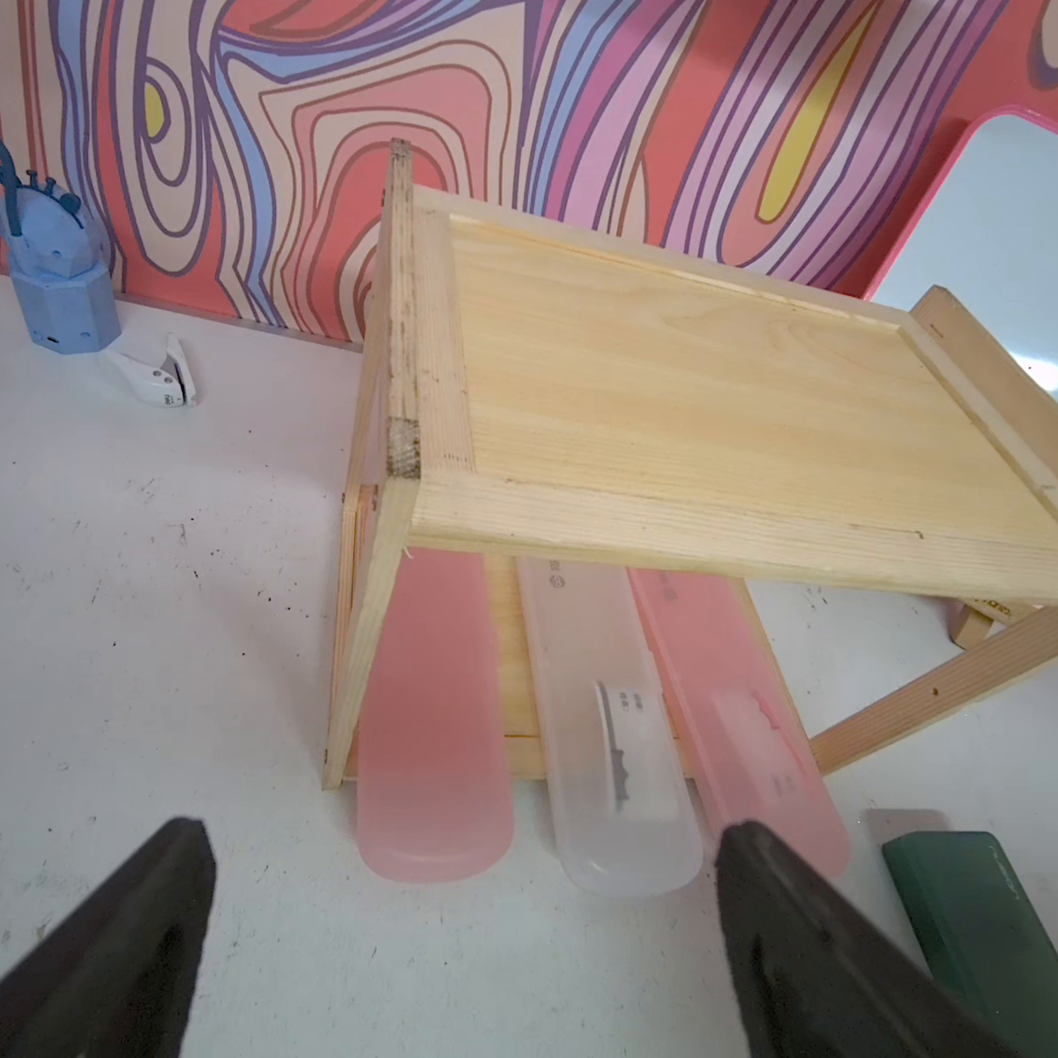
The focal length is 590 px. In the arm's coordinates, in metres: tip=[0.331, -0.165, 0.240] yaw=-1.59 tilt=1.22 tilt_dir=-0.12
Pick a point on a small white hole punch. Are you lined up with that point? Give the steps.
Small white hole punch: pixel (157, 371)
Going straight down, the gripper lands at: (329, 1003)
Gap right in the image ≈ -0.177 m
Gap up in the image ≈ 0.330 m
Image right, in the arm's axes = (cos(yaw), sin(yaw)) = (cos(-1.59), sin(-1.59)) = (-0.019, -1.000)
Image up, in the arm's axes = (-sin(yaw), cos(yaw)) = (1.000, -0.019)
Move = gap right * image right + gap up * image up = -0.177 * (-0.019, -1.000) + 0.330 * (1.000, -0.019) = (0.333, 0.171) m
Goal = tip + move = (0.331, -0.165) + (0.333, 0.171) = (0.664, 0.006) m
Distance to move = sqrt(0.333^2 + 0.171^2) = 0.374 m
Lined up (within 0.02 m)? 0.374 >= 0.02, so no
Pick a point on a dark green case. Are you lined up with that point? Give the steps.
Dark green case: pixel (976, 907)
Going straight down, the gripper lands at: (329, 1003)
Gap right in the image ≈ 0.360 m
Gap up in the image ≈ 0.047 m
Image right, in the arm's axes = (cos(yaw), sin(yaw)) = (cos(-1.59), sin(-1.59)) = (-0.019, -1.000)
Image up, in the arm's axes = (-sin(yaw), cos(yaw)) = (1.000, -0.019)
Move = gap right * image right + gap up * image up = 0.360 * (-0.019, -1.000) + 0.047 * (1.000, -0.019) = (0.040, -0.361) m
Goal = tip + move = (0.331, -0.165) + (0.040, -0.361) = (0.371, -0.526) m
Distance to move = sqrt(0.040^2 + (-0.361)^2) = 0.363 m
Lined up (within 0.02 m)? 0.363 >= 0.02, so no
